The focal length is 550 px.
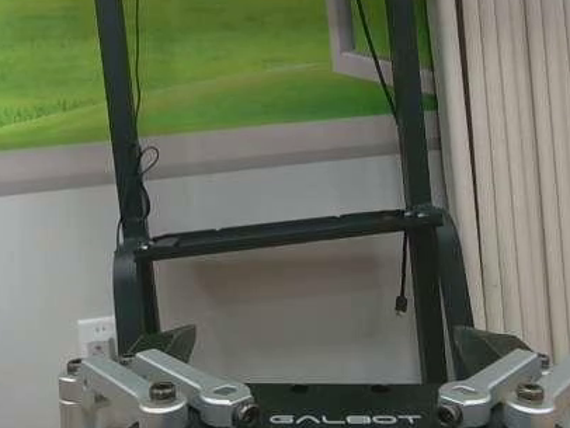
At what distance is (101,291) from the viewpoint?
1081mm

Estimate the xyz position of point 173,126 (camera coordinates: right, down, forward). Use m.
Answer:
(-0.219, -0.171, 1.083)

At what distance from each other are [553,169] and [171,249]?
2.399ft

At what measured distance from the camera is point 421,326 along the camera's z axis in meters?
1.031

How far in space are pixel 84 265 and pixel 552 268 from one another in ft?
2.975

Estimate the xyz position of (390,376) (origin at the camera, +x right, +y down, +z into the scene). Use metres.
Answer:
(0.227, 0.349, 1.171)

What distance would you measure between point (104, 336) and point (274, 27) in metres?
0.695

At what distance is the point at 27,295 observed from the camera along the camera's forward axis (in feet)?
3.491

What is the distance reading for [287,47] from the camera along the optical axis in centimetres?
110.2

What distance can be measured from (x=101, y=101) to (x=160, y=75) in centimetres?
12.4

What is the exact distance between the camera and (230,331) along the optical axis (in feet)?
3.682

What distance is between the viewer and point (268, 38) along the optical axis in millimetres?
1096

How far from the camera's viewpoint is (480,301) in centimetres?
103.6

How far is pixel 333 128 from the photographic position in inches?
44.30

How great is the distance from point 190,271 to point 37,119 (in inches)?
16.14

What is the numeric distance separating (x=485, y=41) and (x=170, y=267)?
2.439 ft

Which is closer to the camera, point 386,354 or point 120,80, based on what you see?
point 120,80

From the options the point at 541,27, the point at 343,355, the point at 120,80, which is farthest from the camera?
the point at 343,355

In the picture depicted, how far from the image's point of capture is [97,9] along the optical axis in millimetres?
933

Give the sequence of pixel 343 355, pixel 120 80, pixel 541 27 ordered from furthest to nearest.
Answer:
pixel 343 355, pixel 541 27, pixel 120 80

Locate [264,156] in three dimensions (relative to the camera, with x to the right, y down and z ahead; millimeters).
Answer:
(-40, -116, 1110)

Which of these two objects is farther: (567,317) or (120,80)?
(567,317)

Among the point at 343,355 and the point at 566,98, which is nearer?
the point at 566,98
